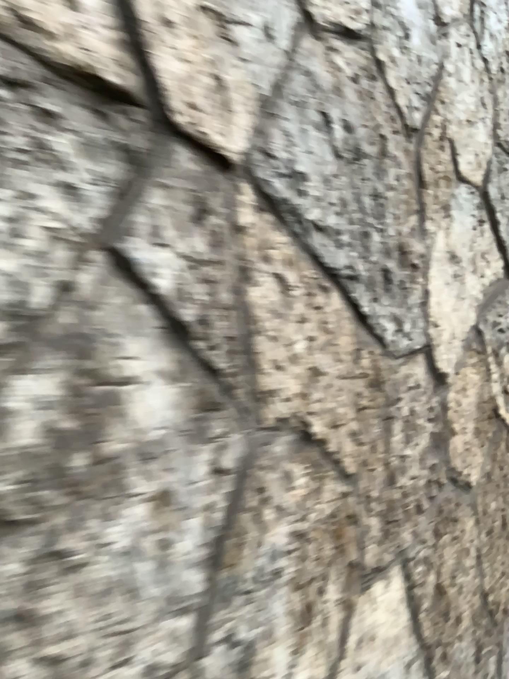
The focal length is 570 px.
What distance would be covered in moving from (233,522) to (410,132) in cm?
82

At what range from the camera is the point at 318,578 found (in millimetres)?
838

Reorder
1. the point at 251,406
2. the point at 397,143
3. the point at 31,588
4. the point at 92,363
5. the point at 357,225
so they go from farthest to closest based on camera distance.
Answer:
the point at 397,143 > the point at 357,225 > the point at 251,406 > the point at 92,363 > the point at 31,588

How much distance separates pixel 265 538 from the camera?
0.75 meters

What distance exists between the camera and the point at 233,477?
0.71 m

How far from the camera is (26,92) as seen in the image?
0.54m

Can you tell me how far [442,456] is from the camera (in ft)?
3.88

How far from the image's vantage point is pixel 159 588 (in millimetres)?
619

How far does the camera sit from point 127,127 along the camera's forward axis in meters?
0.62

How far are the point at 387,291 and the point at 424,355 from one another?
0.59 feet

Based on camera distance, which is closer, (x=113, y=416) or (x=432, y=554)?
(x=113, y=416)

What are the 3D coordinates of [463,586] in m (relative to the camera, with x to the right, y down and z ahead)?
(0.46, 0.56, 1.25)

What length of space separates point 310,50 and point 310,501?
2.25 ft

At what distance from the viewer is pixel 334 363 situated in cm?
88

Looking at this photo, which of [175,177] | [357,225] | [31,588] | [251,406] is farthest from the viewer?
[357,225]

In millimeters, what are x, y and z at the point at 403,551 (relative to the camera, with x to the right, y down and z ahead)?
(273, 401, 1041)

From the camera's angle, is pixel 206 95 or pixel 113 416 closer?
pixel 113 416

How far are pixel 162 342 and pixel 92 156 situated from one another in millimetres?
210

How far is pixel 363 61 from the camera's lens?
1.00m

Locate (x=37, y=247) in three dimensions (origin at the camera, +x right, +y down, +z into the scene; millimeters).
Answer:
(-206, -81, 542)

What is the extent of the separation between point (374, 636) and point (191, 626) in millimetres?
448

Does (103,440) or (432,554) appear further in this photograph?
(432,554)

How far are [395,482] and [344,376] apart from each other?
257 millimetres
